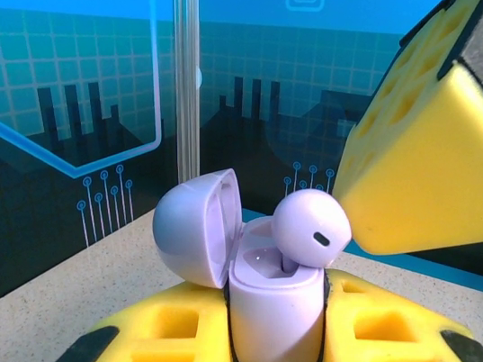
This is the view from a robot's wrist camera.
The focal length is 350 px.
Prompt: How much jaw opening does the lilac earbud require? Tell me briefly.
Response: Probably around 0.6 inches.

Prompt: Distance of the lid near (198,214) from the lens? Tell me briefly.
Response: Around 2.7 inches.

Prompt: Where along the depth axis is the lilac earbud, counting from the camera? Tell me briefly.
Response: The lilac earbud sits about 2.7 inches away.

